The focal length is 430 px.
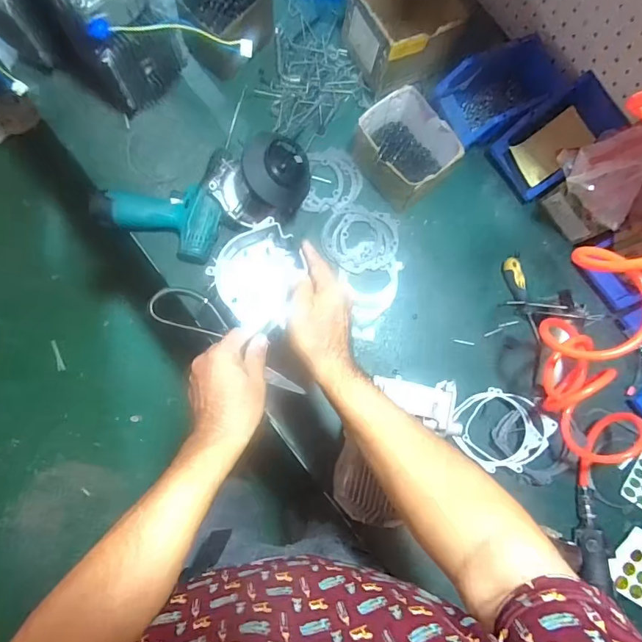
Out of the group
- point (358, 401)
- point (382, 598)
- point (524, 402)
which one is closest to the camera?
point (382, 598)

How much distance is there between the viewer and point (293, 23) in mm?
790

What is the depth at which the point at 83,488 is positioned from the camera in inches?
50.91

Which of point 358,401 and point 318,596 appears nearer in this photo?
point 318,596

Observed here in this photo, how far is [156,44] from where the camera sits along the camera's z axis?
26.65 inches

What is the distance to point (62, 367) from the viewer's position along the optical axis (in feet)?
4.485

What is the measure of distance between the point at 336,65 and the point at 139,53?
0.324 metres

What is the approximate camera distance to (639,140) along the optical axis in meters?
0.574

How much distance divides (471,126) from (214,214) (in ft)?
1.545

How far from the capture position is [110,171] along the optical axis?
72.3cm

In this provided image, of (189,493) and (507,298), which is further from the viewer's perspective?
(507,298)

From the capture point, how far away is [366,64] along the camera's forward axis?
73.8 cm

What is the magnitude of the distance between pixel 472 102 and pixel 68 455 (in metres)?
1.446

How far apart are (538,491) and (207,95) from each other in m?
0.901

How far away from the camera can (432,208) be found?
2.489ft

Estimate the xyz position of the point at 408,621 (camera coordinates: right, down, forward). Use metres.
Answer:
(0.056, 0.193, 0.265)

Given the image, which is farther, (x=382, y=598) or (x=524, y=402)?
(x=524, y=402)

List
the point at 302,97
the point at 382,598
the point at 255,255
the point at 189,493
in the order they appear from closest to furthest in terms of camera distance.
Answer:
the point at 382,598 → the point at 189,493 → the point at 255,255 → the point at 302,97

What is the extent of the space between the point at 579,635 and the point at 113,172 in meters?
0.815

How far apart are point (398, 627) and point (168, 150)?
75.5 centimetres

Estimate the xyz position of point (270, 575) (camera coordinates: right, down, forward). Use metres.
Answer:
(-0.042, 0.212, 0.344)

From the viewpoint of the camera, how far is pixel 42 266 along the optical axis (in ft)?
4.919

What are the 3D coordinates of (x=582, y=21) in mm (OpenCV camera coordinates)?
(402, -457, 687)
